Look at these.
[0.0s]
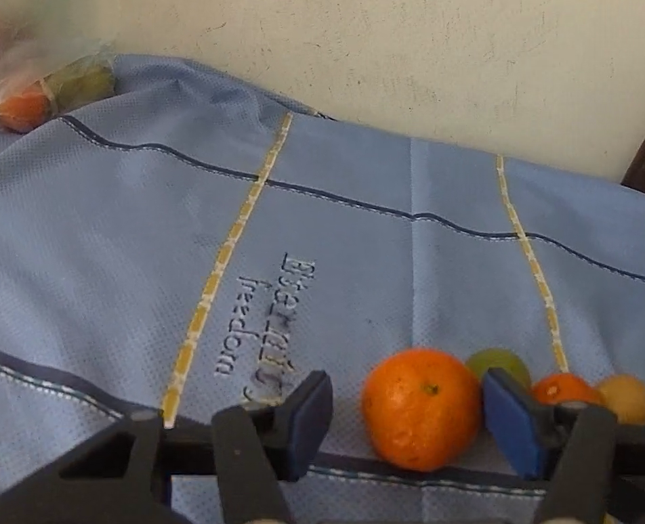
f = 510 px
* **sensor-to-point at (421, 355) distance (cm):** 15.2
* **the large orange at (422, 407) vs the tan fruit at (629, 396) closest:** large orange
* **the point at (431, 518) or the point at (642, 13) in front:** point at (431, 518)
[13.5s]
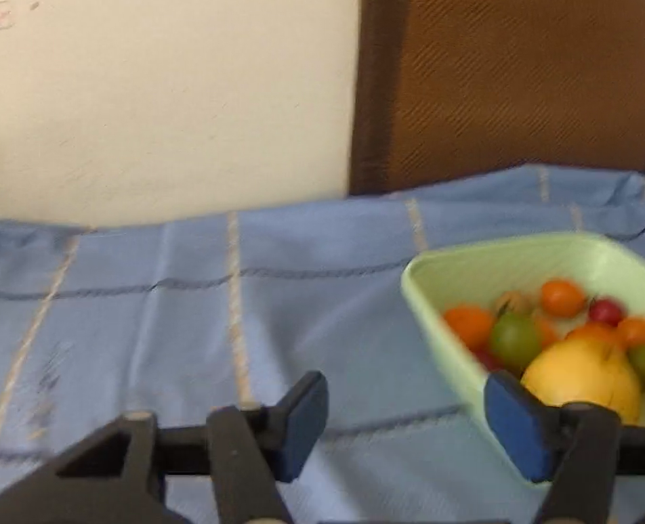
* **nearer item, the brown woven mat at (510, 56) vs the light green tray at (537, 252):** light green tray
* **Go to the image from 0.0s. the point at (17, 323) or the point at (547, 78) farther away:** point at (547, 78)
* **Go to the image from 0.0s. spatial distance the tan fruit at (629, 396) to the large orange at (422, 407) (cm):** 9.3
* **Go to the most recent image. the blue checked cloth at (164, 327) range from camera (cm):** 33.1
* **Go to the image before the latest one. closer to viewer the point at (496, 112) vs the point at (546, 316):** point at (546, 316)
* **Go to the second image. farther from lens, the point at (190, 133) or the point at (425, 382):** point at (190, 133)
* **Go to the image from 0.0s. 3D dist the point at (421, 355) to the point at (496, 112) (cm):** 25.7
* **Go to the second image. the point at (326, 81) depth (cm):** 42.0
